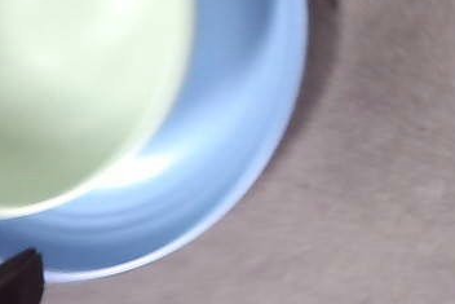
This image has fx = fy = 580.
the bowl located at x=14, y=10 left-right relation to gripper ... left
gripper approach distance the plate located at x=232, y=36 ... 13.9 centimeters
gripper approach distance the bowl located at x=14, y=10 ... 15.8 centimeters
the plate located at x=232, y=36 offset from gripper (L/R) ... 1.1 centimeters to the left
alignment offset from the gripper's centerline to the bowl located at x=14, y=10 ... 10.8 centimeters to the left, then 2.6 centimeters up
